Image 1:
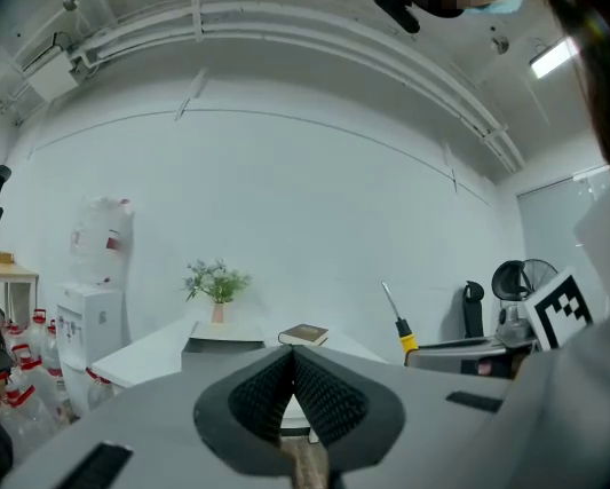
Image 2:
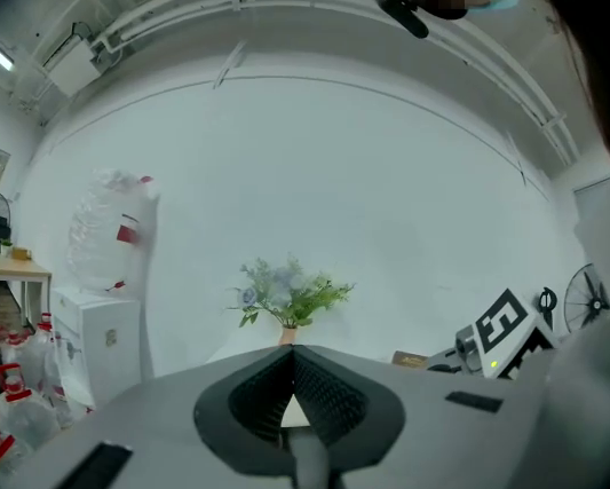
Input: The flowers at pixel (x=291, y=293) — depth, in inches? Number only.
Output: 16.0
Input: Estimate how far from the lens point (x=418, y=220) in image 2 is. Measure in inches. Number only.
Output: 27.9
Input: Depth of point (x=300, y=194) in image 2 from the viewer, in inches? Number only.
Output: 27.1
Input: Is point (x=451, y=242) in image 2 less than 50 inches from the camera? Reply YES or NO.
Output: YES.
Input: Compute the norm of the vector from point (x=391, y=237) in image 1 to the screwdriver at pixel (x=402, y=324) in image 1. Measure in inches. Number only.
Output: 43.9
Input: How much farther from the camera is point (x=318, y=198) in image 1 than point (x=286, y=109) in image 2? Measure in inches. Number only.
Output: 11.7
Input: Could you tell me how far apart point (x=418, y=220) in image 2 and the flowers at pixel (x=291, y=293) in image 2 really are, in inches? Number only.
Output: 26.1
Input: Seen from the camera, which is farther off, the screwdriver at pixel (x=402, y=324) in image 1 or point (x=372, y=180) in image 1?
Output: point (x=372, y=180) in image 1
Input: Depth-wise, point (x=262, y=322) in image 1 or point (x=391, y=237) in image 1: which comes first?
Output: point (x=262, y=322) in image 1
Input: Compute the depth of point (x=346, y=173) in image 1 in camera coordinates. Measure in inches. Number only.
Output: 45.8
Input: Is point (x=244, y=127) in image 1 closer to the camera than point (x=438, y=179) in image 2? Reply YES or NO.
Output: NO.
